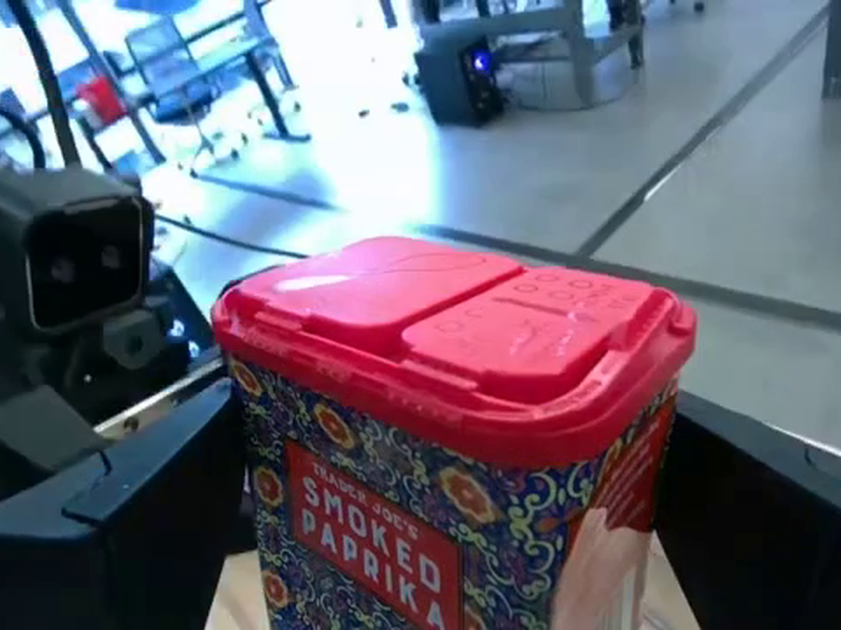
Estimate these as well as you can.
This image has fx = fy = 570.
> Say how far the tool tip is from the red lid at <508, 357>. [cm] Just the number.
4.3
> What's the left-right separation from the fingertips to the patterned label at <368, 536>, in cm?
left: 1.4
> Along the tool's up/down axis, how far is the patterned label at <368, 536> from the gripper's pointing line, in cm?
down: 0.6
